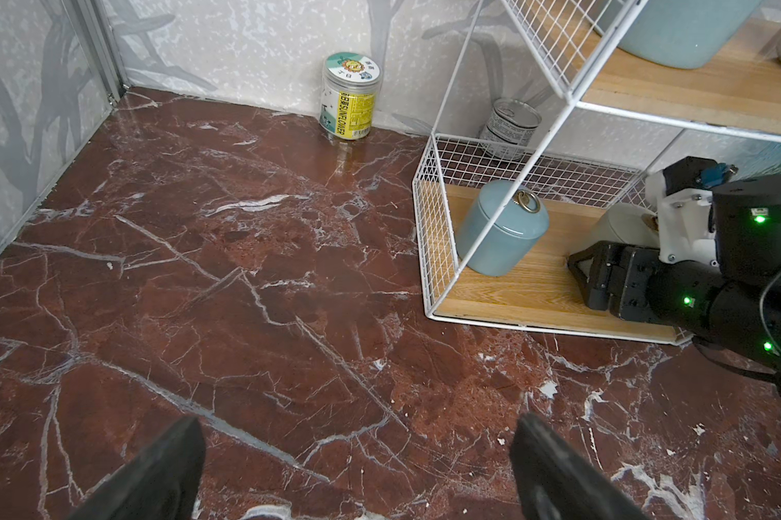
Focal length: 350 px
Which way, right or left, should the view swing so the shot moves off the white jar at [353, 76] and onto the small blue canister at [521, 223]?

right

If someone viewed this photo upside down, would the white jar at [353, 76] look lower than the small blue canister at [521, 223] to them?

yes

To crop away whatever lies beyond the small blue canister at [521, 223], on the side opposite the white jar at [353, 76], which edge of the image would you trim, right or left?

right

